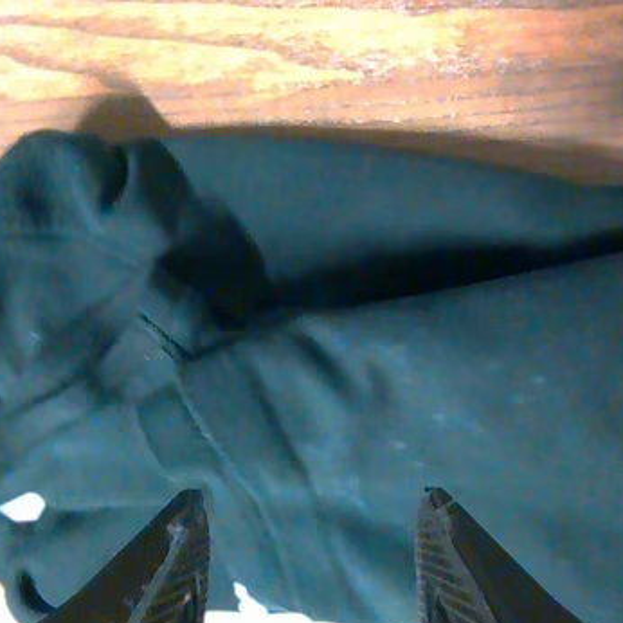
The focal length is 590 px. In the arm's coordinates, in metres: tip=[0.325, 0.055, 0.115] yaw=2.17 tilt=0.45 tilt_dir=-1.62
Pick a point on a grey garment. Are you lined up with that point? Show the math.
Grey garment: pixel (310, 326)
Going straight down, the gripper lands at: (430, 377)
Offset right in the image: about -0.043 m
Offset up in the image: about 0.015 m
Image right, in the arm's axes = (cos(yaw), sin(yaw)) = (cos(2.17), sin(2.17)) = (-0.564, 0.826)
Image up, in the arm's axes = (-sin(yaw), cos(yaw)) = (-0.826, -0.564)
Move = offset right * image right + offset up * image up = -0.043 * (-0.564, 0.826) + 0.015 * (-0.826, -0.564) = (0.012, -0.044) m
New position = tip + move = (0.325, 0.055) + (0.012, -0.044) = (0.337, 0.011) m
Distance to move = sqrt(0.012^2 + (-0.044)^2) = 0.046 m
Lined up (within 0.02 m)? 0.046 >= 0.02, so no
